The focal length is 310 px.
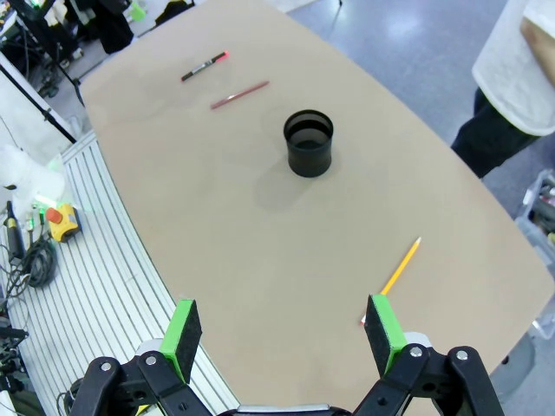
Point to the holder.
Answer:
[310,144]

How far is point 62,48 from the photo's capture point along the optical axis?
2.10m

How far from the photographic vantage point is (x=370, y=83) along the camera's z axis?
0.64 m

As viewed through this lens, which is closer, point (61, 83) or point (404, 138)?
point (404, 138)

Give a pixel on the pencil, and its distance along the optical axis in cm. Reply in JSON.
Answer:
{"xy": [392, 277], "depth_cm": 49.9}

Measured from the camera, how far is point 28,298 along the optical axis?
2.320ft

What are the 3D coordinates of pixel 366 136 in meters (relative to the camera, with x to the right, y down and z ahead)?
(0.176, -0.159, 0.598)

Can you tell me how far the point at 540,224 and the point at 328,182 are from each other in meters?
1.46

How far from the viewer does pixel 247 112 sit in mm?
649

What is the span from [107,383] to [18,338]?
731mm

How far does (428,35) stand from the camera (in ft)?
6.34

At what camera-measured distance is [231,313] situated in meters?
0.52

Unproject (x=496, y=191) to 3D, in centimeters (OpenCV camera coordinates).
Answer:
(122.1, -13.6, 146.5)

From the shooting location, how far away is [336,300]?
19.89 inches

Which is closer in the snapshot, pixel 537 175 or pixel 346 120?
pixel 346 120

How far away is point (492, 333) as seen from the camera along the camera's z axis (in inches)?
17.52

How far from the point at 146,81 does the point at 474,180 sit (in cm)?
80.5

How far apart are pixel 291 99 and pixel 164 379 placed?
636 mm

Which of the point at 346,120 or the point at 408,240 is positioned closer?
the point at 408,240
